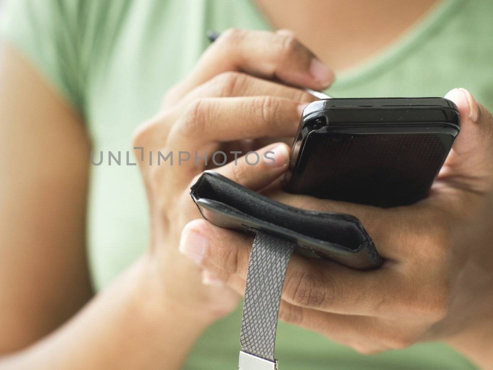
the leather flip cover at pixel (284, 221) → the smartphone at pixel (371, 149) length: 5.0 centimeters
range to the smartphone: 33.1 centimeters
